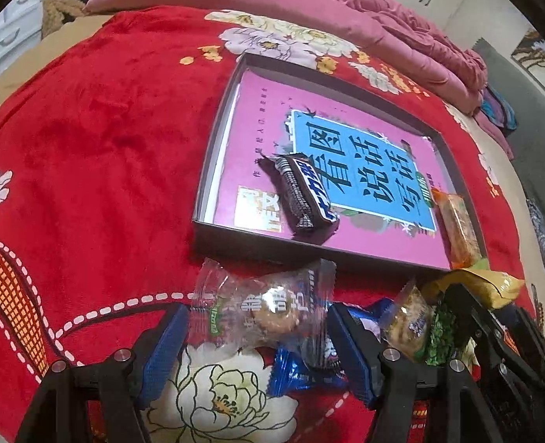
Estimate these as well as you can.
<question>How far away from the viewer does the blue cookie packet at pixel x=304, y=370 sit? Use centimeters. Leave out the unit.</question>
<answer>11.4</answer>
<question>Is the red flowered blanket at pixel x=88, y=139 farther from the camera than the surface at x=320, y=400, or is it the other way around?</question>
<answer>red flowered blanket at pixel x=88, y=139</answer>
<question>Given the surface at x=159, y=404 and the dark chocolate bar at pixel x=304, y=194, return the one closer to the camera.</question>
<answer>surface at x=159, y=404</answer>
